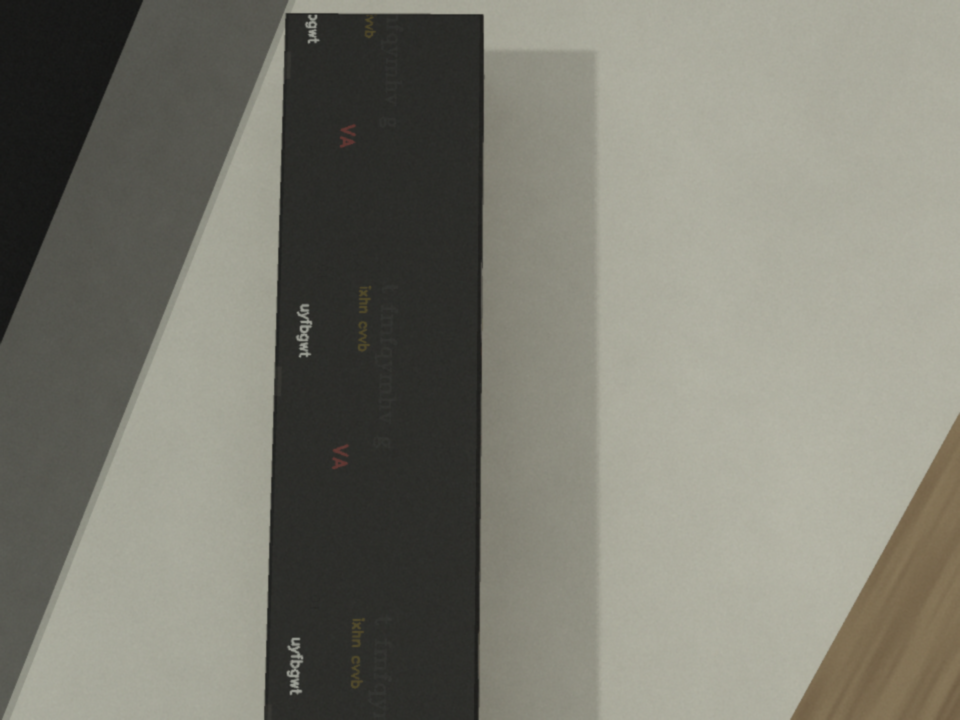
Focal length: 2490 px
lens-to-point at [260, 48] distance (inches) = 53.0
depth excess of the point at [275, 9] over the point at [422, 150] (inches) = 32.7
measured depth of the point at [953, 475] (inches) = 21.3
the point at [361, 630] range from camera (inches) = 19.5
